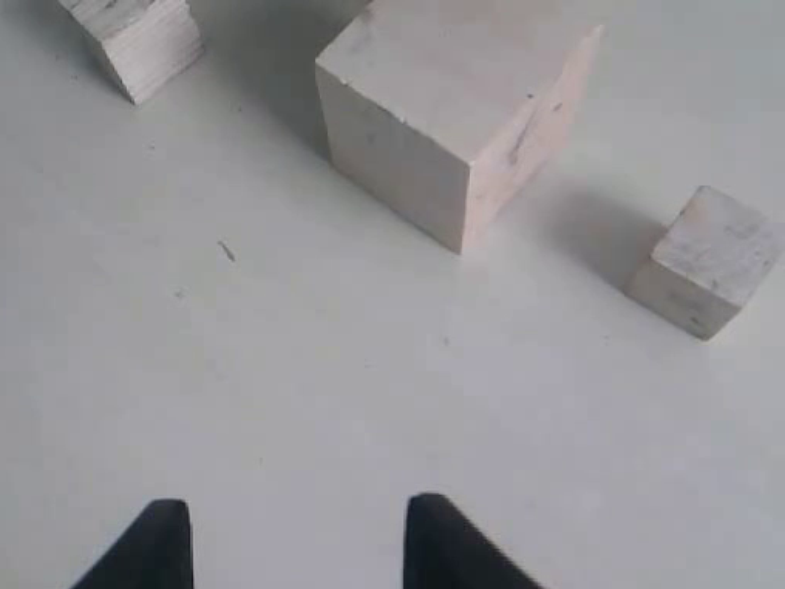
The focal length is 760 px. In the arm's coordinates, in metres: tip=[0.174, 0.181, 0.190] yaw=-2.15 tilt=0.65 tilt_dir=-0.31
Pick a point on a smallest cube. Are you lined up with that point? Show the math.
Smallest cube: at (708, 266)
Going straight down, the gripper lands at: (377, 554)
Offset right in the picture ≈ 0.129 m
Offset up in the picture ≈ 0.110 m
Picture right, in the arm's axes = (cos(yaw), sin(yaw)) = (cos(-2.15), sin(-2.15)) = (-0.547, -0.837)
Picture up, in the arm's axes = (-sin(yaw), cos(yaw)) = (0.837, -0.547)
Move = offset right × picture right + offset up × picture up = 0.129 × (-0.547, -0.837) + 0.110 × (0.837, -0.547) = (0.022, -0.168) m
Goal = tip + move = (0.174, 0.181) + (0.022, -0.168) = (0.196, 0.013) m
Length of the move = √(0.022² + (-0.168)²) = 0.169 m
Lined up (within 0.02 m)? 0.169 ≥ 0.02, so no
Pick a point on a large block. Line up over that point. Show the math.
Large block: at (450, 96)
Going straight down, the gripper lands at: (377, 554)
Offset right in the picture ≈ 0.033 m
Offset up in the picture ≈ 0.170 m
Picture right, in the arm's axes = (cos(yaw), sin(yaw)) = (cos(-2.15), sin(-2.15)) = (-0.547, -0.837)
Picture up, in the arm's axes = (-sin(yaw), cos(yaw)) = (0.837, -0.547)
Move = offset right × picture right + offset up × picture up = 0.033 × (-0.547, -0.837) + 0.170 × (0.837, -0.547) = (0.124, -0.121) m
Goal = tip + move = (0.174, 0.181) + (0.124, -0.121) = (0.298, 0.060) m
Length of the move = √(0.124² + (-0.121)²) = 0.173 m
Lined up before the move (within 0.02 m)? 0.173 ≥ 0.02, so no
